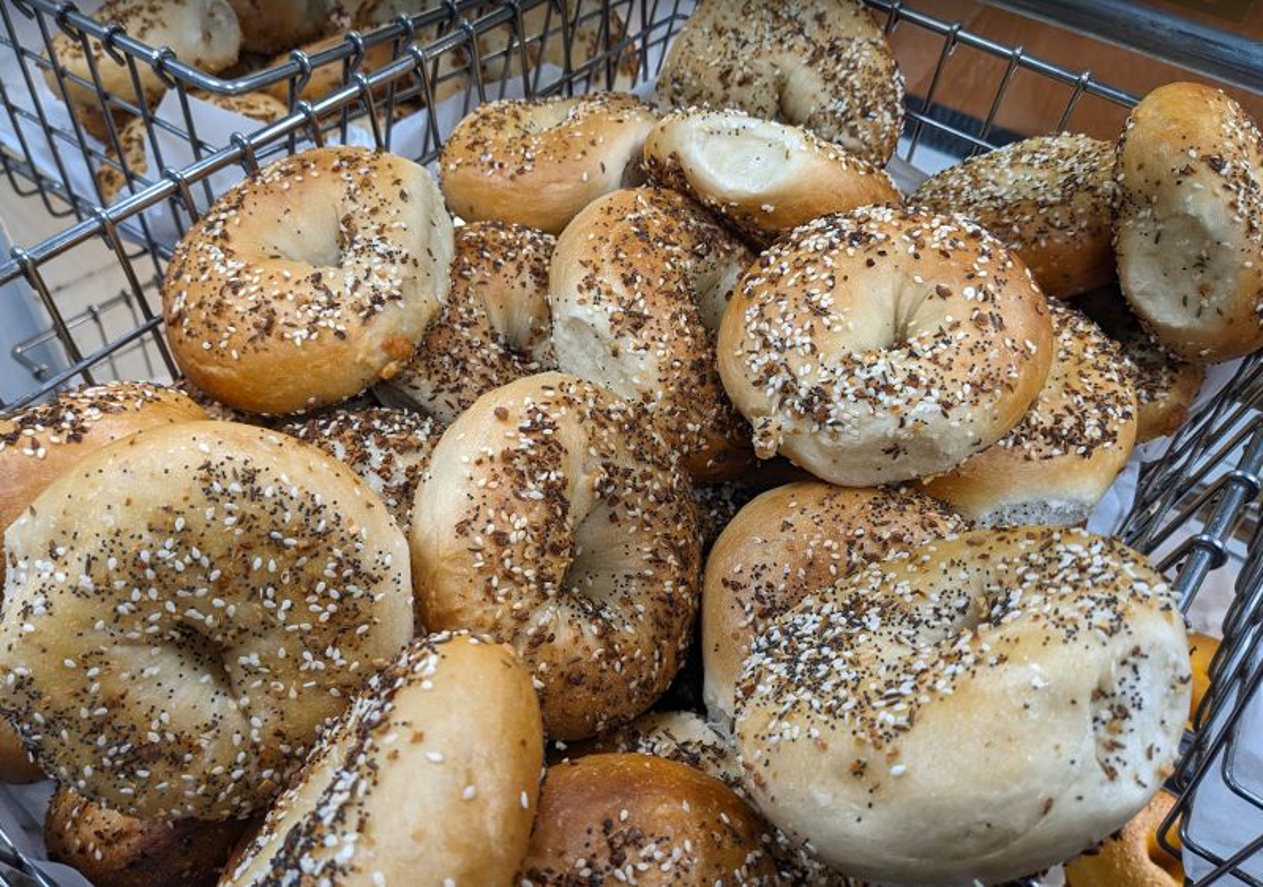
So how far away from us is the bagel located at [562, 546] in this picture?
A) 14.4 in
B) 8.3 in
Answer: A
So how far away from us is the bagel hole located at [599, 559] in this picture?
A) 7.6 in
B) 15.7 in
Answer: B
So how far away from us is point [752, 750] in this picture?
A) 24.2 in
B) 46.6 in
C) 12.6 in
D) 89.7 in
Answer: C
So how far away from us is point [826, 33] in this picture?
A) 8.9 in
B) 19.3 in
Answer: B
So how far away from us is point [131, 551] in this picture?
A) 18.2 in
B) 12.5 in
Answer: B
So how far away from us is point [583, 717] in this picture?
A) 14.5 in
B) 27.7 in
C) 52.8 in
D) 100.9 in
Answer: A
